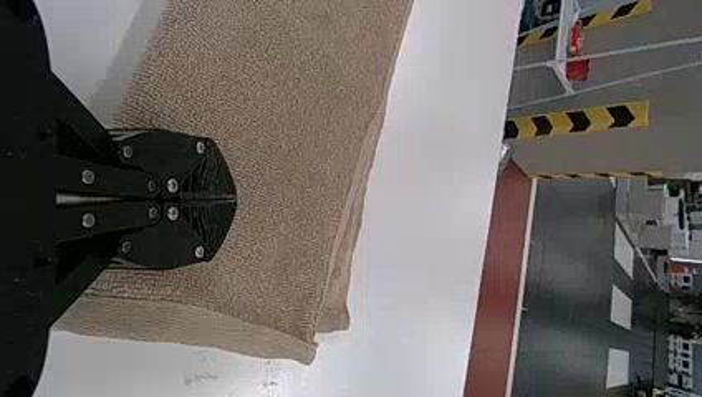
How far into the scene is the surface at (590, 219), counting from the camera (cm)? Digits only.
450
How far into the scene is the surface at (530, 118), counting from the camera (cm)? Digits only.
215
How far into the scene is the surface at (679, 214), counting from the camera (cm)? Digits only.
771
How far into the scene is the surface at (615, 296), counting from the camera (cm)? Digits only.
575
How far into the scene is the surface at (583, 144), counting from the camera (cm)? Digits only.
216
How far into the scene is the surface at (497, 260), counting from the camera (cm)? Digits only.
244
